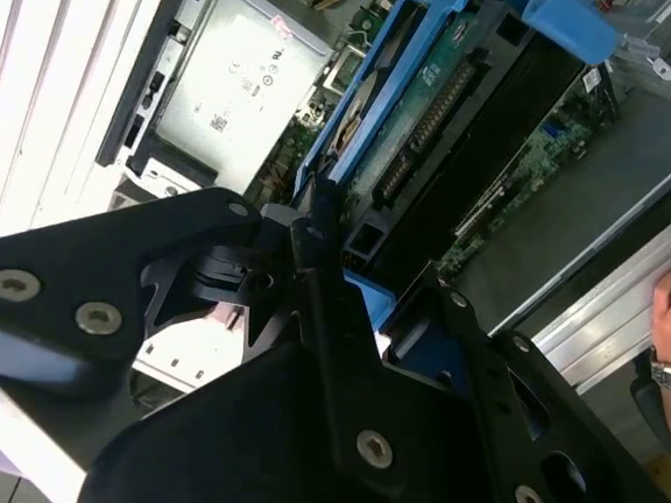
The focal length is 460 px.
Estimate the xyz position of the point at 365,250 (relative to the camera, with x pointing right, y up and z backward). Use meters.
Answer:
(0.009, 0.000, -0.134)

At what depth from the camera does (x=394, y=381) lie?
8.9 centimetres

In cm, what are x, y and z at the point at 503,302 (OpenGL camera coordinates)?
(14.7, -4.4, -40.4)

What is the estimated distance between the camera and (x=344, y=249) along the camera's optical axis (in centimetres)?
13.3

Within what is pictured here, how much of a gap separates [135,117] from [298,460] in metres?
0.30

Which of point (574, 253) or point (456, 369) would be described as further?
point (574, 253)

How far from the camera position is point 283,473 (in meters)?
0.07

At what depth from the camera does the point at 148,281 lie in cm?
9.4

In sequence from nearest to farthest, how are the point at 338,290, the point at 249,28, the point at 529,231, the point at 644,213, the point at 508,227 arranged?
the point at 338,290, the point at 249,28, the point at 644,213, the point at 529,231, the point at 508,227

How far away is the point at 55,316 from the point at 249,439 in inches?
1.34

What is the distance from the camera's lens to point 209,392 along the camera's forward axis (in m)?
0.07

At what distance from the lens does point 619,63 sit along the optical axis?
380 mm

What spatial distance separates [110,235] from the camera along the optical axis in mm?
86

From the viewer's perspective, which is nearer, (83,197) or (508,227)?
(508,227)

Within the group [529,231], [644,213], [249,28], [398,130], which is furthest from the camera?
[529,231]

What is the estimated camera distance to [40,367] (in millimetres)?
65

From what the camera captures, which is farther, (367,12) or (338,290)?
(367,12)

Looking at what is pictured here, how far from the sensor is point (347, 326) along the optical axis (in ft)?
0.29

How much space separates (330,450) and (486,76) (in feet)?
0.30

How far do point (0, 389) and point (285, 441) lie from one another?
0.135ft

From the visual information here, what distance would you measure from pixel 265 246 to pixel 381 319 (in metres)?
0.04

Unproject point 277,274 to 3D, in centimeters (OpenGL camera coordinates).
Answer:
(-1.5, -0.6, -11.7)
